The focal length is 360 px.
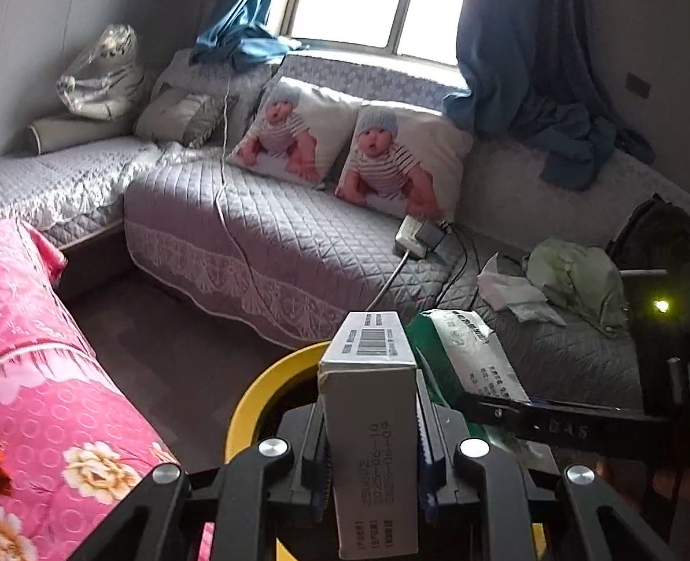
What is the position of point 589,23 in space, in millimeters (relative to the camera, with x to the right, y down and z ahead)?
(954, -1064, 893)

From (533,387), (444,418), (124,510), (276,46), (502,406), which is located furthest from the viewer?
(276,46)

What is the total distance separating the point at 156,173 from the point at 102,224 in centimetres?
24.0

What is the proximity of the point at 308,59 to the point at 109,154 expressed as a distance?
912mm

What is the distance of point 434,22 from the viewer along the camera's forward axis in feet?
4.518

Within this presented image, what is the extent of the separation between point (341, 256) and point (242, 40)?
1318 mm

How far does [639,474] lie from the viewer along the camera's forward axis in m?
0.120

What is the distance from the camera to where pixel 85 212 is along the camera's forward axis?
0.863m

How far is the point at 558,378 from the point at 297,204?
0.767 m

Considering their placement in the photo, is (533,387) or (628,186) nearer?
(533,387)

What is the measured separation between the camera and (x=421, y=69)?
130.6cm

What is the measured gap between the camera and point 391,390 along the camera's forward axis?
88mm

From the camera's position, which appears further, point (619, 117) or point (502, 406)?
point (619, 117)

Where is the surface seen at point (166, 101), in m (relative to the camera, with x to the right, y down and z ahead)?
(-0.888, -0.868, 1.420)

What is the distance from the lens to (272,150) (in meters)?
1.133

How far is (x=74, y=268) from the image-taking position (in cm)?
91.4

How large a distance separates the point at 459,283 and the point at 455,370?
0.526 metres

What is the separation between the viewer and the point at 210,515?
0.213 feet

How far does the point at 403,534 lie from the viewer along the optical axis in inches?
3.36

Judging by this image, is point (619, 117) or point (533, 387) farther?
point (619, 117)

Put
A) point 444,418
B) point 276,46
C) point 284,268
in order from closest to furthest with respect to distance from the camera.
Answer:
point 444,418 < point 284,268 < point 276,46

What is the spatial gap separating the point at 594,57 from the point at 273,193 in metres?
1.356

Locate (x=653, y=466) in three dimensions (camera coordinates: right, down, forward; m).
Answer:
(0.143, 0.088, 0.101)
